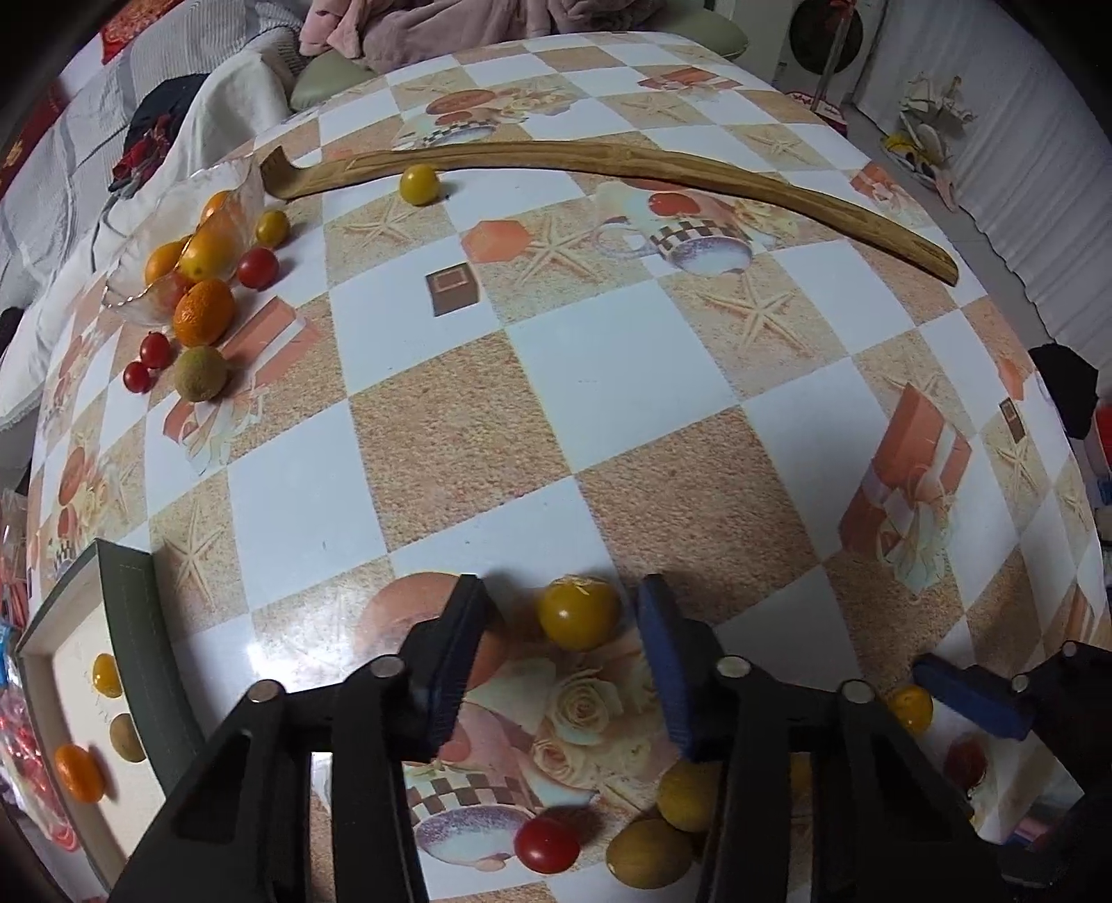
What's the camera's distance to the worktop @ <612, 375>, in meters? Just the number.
0.148

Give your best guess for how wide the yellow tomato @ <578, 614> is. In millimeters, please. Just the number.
23

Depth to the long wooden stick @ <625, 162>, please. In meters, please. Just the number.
0.177

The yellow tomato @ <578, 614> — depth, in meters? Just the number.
0.107

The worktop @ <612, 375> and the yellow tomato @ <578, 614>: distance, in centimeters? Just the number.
8.3

